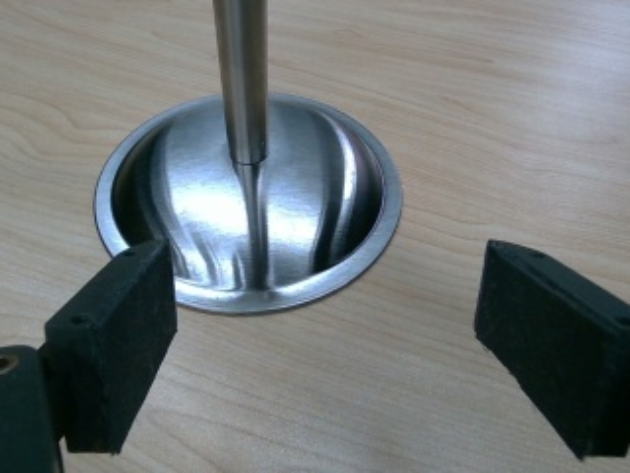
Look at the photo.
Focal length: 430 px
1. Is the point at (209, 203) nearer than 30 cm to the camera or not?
Yes
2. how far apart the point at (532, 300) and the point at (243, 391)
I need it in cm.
Approx. 10.2 cm
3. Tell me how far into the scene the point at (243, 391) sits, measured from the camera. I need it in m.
Approx. 0.148 m
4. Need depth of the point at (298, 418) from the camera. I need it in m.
Approx. 0.144 m
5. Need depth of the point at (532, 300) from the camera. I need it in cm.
Approx. 8.3 cm
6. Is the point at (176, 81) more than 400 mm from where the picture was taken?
No
